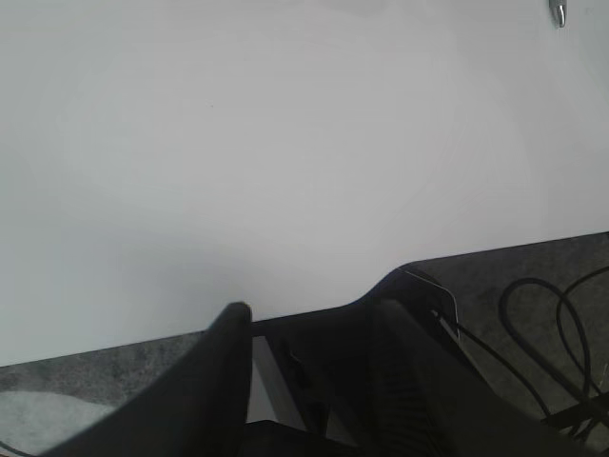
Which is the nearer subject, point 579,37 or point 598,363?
point 579,37

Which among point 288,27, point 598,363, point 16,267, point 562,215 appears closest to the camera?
point 16,267

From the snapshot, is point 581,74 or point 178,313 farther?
point 581,74

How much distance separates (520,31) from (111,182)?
340mm

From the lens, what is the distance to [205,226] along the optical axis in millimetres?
327

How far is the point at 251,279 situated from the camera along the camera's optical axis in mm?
333

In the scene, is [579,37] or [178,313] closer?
[178,313]

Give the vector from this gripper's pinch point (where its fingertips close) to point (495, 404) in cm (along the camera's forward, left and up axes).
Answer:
(-4.6, -2.8, 0.2)

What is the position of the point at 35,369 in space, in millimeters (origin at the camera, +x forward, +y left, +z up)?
(1154, 657, -383)

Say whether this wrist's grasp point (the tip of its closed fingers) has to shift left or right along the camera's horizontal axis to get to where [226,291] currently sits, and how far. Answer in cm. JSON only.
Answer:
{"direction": "left", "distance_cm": 5.7}

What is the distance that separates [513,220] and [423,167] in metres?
0.090

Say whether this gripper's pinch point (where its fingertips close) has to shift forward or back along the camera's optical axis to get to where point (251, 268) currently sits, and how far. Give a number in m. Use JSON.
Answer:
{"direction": "forward", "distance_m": 0.213}

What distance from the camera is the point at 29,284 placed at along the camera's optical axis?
0.301m

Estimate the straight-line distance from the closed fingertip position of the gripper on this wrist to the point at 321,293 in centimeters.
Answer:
22.6

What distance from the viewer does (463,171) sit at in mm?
374

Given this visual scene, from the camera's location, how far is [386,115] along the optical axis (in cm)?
36.0

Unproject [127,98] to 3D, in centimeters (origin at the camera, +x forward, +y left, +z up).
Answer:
(31.7, 11.9, 7.7)

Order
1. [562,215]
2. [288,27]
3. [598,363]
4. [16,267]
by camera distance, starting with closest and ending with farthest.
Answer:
1. [16,267]
2. [288,27]
3. [562,215]
4. [598,363]

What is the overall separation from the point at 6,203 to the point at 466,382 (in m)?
0.309

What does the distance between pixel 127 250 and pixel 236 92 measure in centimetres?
13.2

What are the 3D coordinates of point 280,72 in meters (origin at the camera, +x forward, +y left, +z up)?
(0.342, 0.018, 0.102)

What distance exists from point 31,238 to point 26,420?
1089mm

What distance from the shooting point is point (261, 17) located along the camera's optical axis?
0.339 metres

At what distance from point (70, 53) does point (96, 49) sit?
0.016 m

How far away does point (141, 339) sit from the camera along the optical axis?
1.035 feet

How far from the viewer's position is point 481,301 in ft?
5.019

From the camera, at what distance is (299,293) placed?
1.119 feet
